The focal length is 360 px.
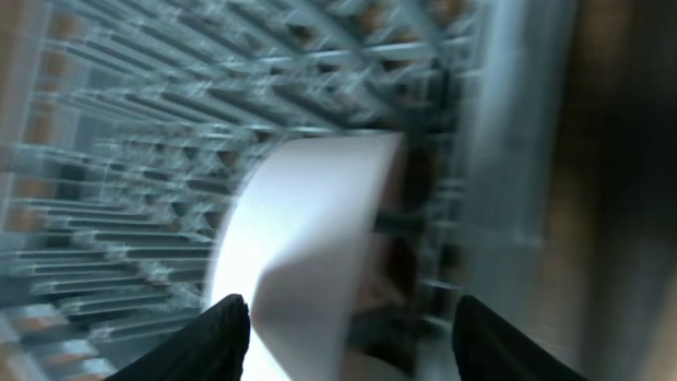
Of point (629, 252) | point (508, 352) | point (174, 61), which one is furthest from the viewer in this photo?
point (174, 61)

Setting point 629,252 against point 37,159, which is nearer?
point 629,252

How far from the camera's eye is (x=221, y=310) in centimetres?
8.7

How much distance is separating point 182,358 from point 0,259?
1.446 ft

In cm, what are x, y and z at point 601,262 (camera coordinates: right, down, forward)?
(12.1, 3.3, 16.0)

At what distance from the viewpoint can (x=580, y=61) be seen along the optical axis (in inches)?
6.83

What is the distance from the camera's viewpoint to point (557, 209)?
0.171 m

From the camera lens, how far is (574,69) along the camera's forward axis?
6.87 inches

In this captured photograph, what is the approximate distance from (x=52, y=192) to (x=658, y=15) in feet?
1.792

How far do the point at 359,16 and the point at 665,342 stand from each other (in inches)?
9.16

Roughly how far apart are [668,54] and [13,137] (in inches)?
21.42

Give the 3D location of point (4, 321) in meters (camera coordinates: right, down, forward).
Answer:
(-0.297, 0.117, 0.320)

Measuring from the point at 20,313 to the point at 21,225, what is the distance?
0.356ft

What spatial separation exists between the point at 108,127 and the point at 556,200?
0.451 m

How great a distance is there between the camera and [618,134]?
16.2cm

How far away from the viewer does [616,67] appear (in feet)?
0.543

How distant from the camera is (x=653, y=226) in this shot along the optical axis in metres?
0.151

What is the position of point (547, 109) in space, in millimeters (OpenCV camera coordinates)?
(106, -41, 177)

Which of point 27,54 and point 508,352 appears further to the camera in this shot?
point 27,54

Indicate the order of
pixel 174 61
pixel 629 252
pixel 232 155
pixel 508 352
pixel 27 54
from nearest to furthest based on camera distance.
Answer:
pixel 508 352 → pixel 629 252 → pixel 232 155 → pixel 174 61 → pixel 27 54

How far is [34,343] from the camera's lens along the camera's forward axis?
297mm

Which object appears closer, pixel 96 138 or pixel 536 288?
pixel 536 288

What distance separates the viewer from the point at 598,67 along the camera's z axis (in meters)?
0.169
